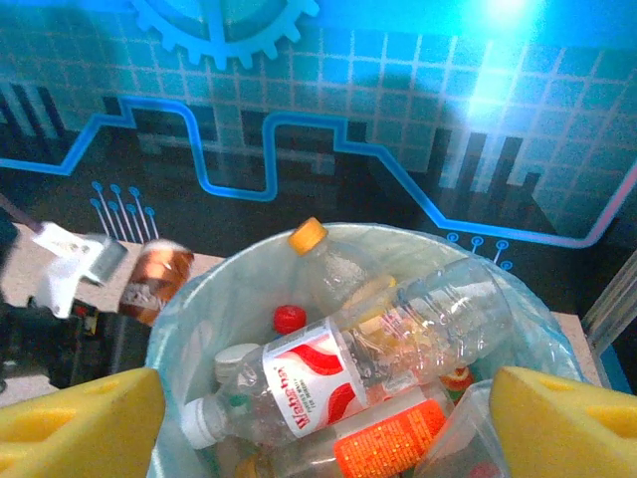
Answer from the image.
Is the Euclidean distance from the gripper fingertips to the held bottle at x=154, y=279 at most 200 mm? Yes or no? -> no
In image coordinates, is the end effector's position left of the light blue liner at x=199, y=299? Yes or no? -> no
